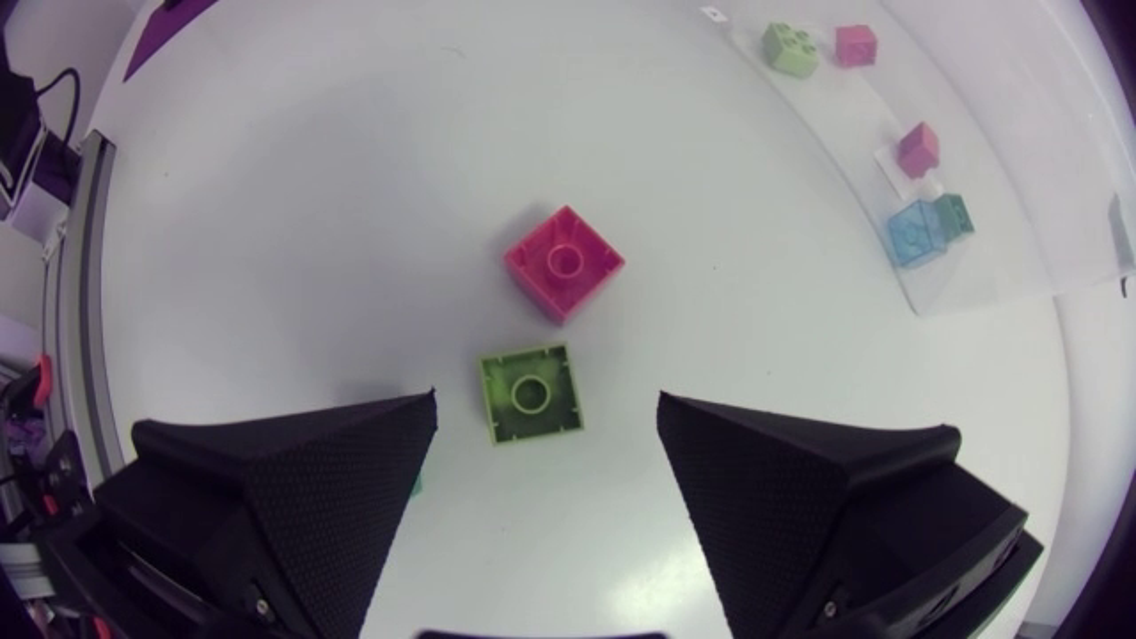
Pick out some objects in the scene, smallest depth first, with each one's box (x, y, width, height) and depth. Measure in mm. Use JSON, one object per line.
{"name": "green toy block", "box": [479, 344, 103, 100], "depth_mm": 138}
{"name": "pink toy block", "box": [504, 206, 121, 119], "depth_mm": 152}
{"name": "green toy block", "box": [763, 23, 57, 55], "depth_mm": 190}

